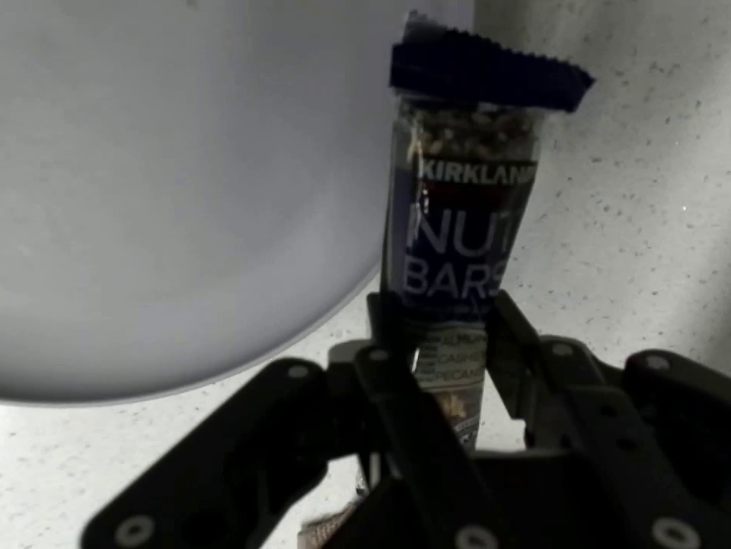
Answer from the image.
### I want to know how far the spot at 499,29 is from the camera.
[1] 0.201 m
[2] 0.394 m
[1]

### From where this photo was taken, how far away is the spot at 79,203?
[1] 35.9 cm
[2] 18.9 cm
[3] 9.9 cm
[2]

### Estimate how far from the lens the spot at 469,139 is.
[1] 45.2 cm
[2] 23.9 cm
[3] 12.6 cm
[3]

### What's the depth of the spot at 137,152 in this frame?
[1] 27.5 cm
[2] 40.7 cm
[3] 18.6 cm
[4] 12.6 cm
[3]

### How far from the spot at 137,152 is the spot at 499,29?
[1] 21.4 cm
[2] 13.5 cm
[2]

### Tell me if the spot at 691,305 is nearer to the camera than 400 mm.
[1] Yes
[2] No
[1]

